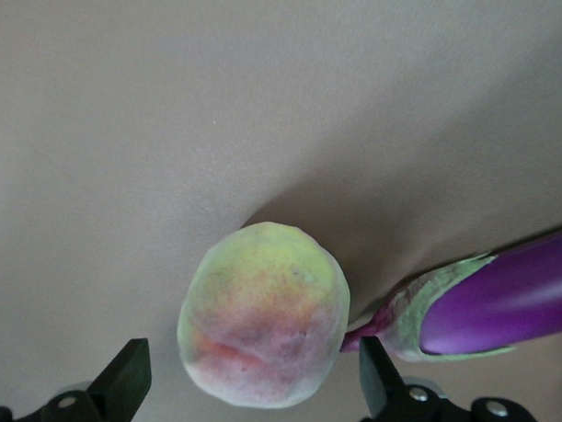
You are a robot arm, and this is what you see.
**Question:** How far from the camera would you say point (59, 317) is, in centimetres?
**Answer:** 23.9 cm from the camera.

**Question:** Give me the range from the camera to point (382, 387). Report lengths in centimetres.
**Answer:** I'd estimate 11.5 cm.

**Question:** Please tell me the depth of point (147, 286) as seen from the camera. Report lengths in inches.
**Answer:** The depth is 8.4 in.

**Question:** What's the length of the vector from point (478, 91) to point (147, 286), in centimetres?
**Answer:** Approximately 20.1 cm.

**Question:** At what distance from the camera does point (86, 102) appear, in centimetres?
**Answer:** 18.8 cm, roughly.

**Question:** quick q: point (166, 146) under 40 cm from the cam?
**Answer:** Yes

